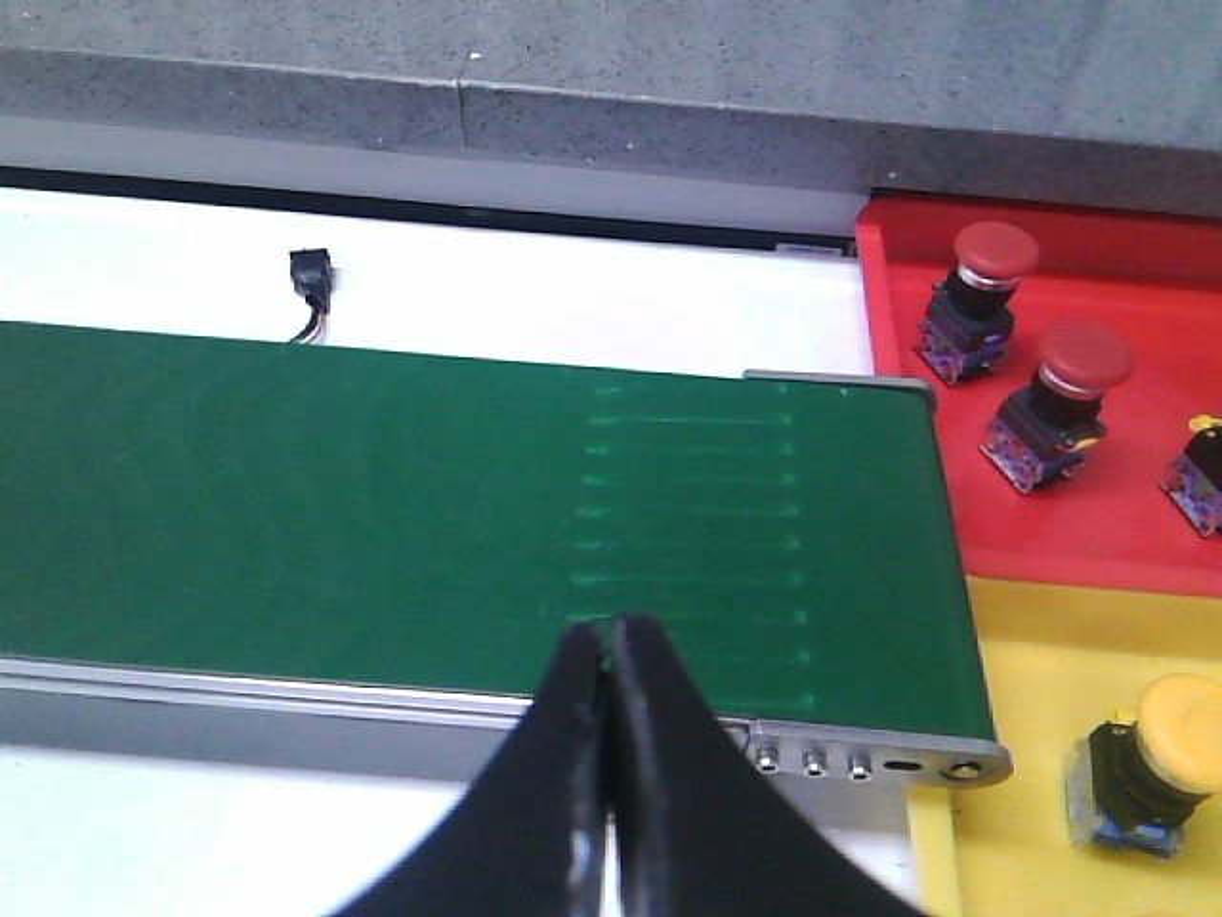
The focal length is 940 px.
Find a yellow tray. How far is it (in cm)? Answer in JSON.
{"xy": [1072, 650], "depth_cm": 38.3}
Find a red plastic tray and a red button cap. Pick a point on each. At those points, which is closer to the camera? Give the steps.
Red plastic tray: at (1142, 276), depth ≈ 52.9 cm
Red button cap: at (995, 249), depth ≈ 43.2 cm
Comparison: 43.2 < 52.9
Closer: red button cap
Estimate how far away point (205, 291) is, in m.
0.518
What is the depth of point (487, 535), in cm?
33.6
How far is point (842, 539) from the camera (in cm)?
33.8
